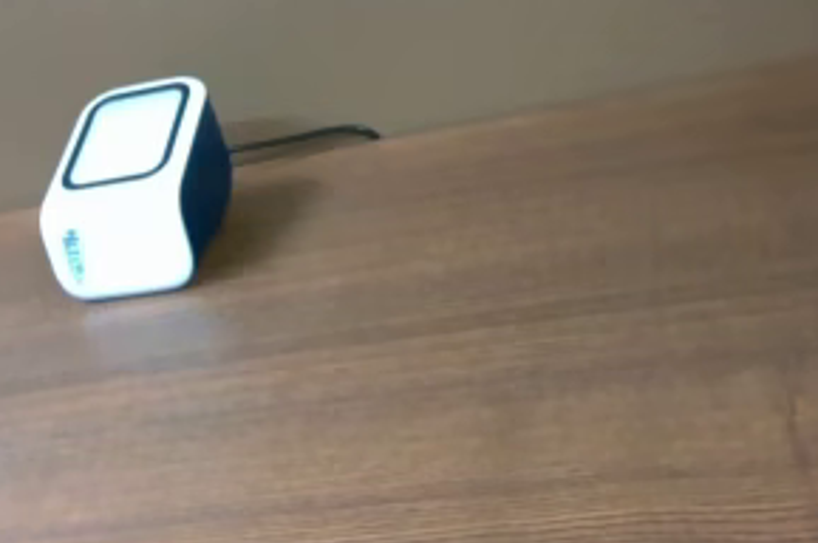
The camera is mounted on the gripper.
Input: gripper aperture needed for the white barcode scanner in millimetres? No need to be exact.
Output: It measures about 111 millimetres.
Input: What depth would a depth sensor at the camera report for the white barcode scanner in millimetres? No need to be exact.
Output: Maybe 514 millimetres.
